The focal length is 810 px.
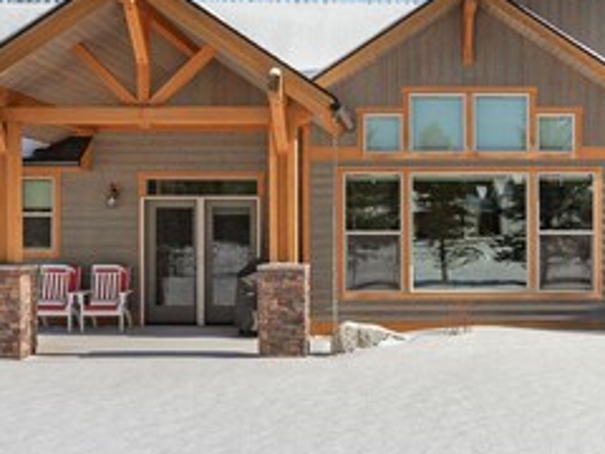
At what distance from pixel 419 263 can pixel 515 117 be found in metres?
2.65

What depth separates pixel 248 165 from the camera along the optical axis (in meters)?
13.1

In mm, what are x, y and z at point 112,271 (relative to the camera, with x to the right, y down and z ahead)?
(-2957, 692, 13247)

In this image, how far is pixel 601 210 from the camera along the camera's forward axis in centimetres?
1176

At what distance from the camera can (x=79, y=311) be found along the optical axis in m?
13.1

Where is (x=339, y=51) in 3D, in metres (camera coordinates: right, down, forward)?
(0.72, -3.32, 15.26)

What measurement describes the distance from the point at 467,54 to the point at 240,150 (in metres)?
3.90

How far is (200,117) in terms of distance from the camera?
10.1 metres

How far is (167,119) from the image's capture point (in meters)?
10.2

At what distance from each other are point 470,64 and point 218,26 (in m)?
4.16

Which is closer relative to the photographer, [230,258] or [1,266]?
[1,266]

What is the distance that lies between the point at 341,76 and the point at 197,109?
294 centimetres

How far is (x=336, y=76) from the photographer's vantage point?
12.2 metres

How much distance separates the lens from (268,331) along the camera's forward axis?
10052mm

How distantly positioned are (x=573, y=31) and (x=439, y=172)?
12.1 ft

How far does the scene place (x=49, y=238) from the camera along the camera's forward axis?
1374 centimetres

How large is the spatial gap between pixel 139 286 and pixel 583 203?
23.5 feet

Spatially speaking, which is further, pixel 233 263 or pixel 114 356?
pixel 233 263

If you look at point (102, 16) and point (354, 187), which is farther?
point (354, 187)

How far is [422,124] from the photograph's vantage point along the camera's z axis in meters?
12.1

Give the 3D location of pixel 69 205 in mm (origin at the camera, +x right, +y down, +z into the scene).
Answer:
(-3707, -354, 13597)
